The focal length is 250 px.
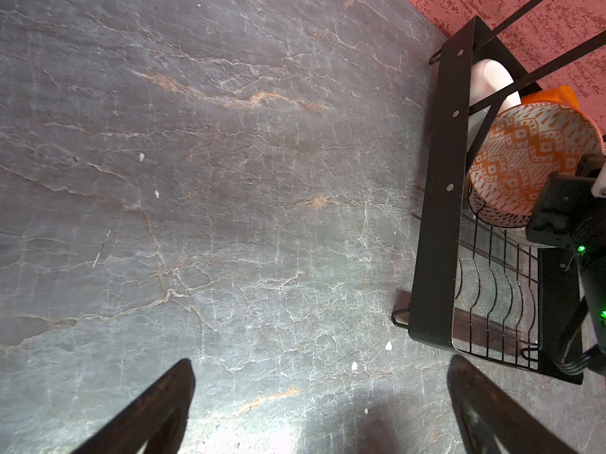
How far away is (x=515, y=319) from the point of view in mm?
385

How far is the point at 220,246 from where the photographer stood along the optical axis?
0.22 meters

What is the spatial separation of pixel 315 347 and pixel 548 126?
0.34m

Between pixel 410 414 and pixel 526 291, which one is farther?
pixel 526 291

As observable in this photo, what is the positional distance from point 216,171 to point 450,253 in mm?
238

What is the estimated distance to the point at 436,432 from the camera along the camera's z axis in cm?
28.9

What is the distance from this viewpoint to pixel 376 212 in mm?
300

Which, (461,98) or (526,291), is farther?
(526,291)

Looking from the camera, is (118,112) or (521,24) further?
(521,24)

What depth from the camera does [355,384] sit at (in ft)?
0.84

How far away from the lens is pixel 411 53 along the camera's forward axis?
0.37 m

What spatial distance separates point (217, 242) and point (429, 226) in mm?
227

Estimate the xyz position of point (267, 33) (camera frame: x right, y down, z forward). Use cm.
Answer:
(-3.7, -19.1, 27.2)

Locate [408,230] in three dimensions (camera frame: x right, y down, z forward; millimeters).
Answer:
(134, 5, 316)

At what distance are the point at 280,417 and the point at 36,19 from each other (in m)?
0.34

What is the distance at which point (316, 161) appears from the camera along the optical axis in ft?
0.90

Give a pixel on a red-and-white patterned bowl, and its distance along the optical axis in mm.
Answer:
(530, 157), 295 mm

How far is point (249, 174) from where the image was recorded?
0.24m
